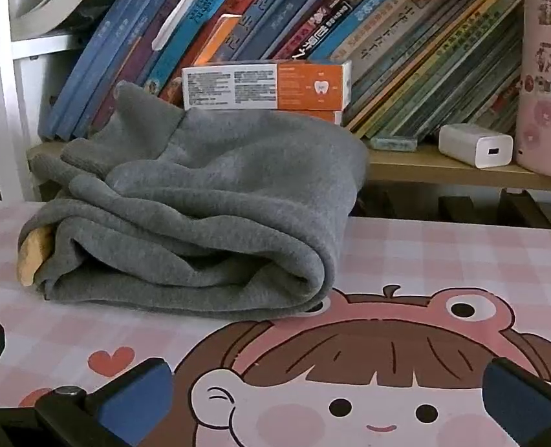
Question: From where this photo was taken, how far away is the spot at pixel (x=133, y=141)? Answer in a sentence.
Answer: It's roughly 12.7 in from the lens.

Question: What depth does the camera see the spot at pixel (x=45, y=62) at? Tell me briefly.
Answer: 20.5 in.

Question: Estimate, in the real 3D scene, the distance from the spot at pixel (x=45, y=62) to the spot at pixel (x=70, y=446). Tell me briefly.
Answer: Around 22.3 in, point to point.

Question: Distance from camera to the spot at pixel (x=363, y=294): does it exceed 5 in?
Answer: yes

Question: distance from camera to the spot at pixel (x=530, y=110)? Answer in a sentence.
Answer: The depth is 13.3 in.

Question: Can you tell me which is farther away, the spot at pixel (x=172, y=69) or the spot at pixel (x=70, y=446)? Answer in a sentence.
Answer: It's the spot at pixel (x=172, y=69).

